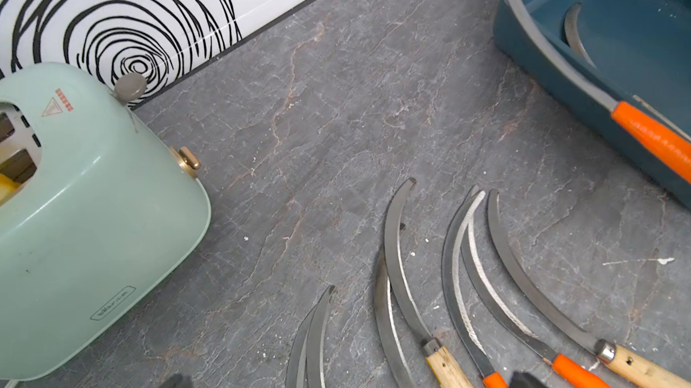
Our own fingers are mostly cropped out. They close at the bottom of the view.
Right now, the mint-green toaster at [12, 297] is 263 mm from the gripper tips.
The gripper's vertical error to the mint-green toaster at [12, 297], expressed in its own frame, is 74 mm down.
